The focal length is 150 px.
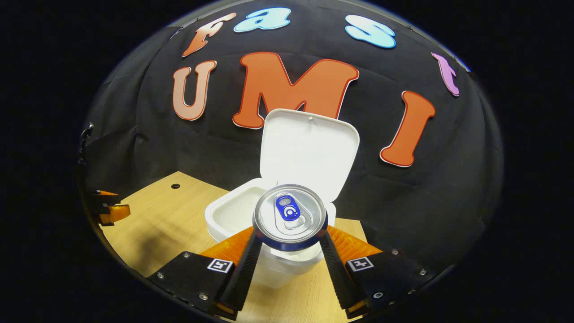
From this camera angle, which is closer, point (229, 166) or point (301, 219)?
point (301, 219)

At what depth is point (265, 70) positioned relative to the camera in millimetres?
328

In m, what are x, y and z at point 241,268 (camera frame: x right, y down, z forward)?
(-0.031, 0.077, 0.067)

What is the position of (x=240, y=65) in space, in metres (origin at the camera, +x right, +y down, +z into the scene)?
(-0.152, -0.360, 0.327)

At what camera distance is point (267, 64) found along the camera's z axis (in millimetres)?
315

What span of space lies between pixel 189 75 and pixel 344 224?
100.3cm

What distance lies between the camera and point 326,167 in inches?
10.24

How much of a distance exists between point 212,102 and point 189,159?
14.94 inches

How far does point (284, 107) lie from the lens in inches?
15.14

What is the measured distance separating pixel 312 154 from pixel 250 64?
1.201 ft

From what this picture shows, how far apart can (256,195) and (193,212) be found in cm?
37.2

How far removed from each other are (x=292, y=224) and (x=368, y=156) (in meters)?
0.403

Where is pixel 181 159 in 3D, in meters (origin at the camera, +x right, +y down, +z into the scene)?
(-0.588, -0.038, 0.630)

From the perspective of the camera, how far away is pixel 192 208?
19.08 inches

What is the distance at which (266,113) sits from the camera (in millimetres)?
405

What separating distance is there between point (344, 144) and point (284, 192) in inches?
6.45

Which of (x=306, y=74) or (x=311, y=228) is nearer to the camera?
(x=311, y=228)

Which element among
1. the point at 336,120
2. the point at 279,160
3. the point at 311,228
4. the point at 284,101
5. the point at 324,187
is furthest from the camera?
the point at 284,101

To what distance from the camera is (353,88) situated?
31.4cm

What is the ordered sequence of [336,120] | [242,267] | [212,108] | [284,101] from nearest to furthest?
[242,267]
[336,120]
[284,101]
[212,108]

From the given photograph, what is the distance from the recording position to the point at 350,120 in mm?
367

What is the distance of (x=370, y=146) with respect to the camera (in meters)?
0.391

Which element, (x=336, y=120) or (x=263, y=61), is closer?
(x=336, y=120)
